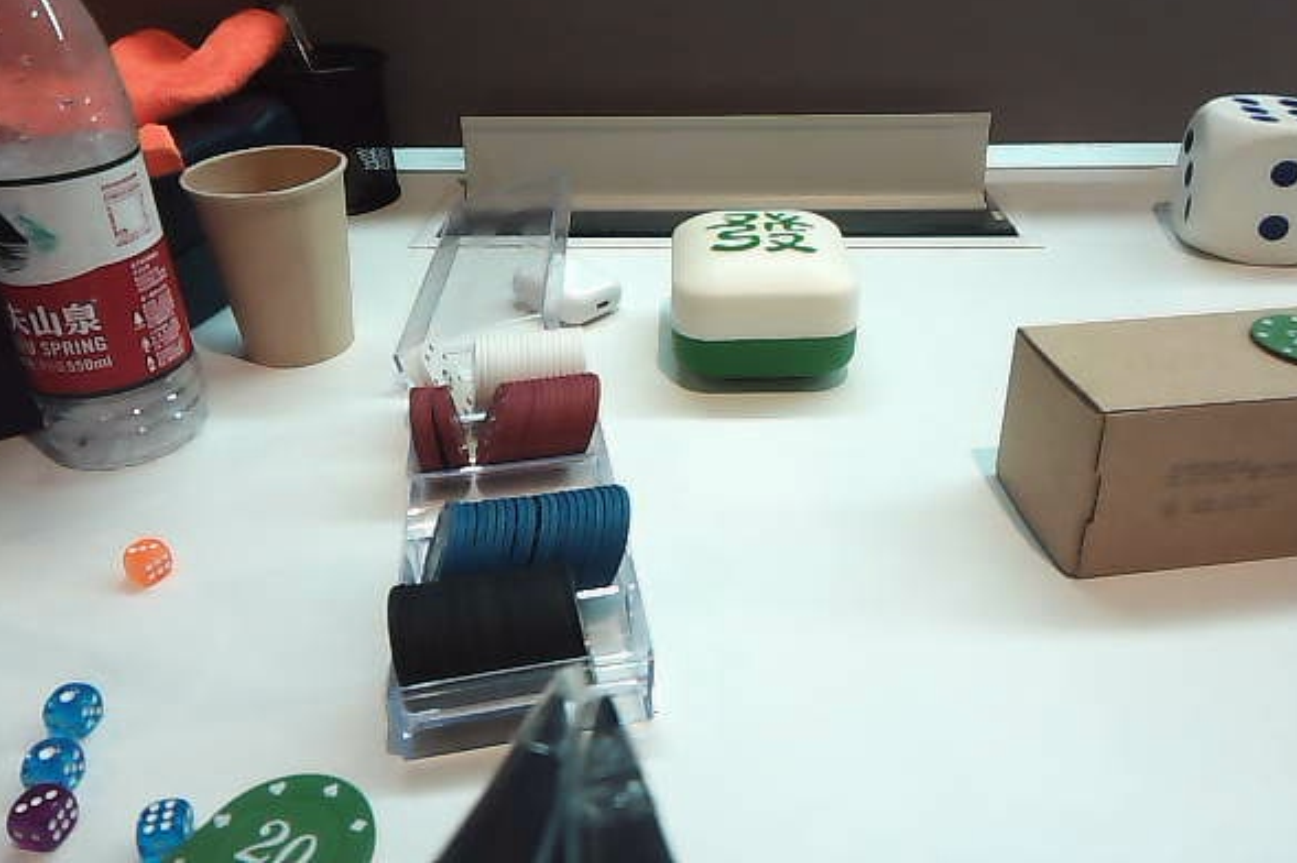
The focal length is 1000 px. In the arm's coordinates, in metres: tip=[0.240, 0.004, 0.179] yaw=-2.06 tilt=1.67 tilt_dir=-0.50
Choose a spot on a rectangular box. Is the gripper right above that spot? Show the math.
Rectangular box: at (1165, 445)
Spot straight below the gripper: below the picture
Offset right in the picture ≈ 0.166 m
Offset up in the picture ≈ 0.218 m
Picture right, in the arm's axes = (cos(yaw), sin(yaw)) = (cos(-2.06), sin(-2.06)) = (-0.470, -0.883)
Picture up, in the arm's axes = (-sin(yaw), cos(yaw)) = (0.883, -0.470)
Move = offset right * picture right + offset up * picture up = 0.166 * (-0.470, -0.883) + 0.218 * (0.883, -0.470) = (0.114, -0.249) m
New position = tip + move = (0.240, 0.004) + (0.114, -0.249) = (0.354, -0.245) m
Length of the move = sqrt(0.114^2 + (-0.249)^2) = 0.274 m
Lined up (within 0.02 m)? 0.274 >= 0.02, so no
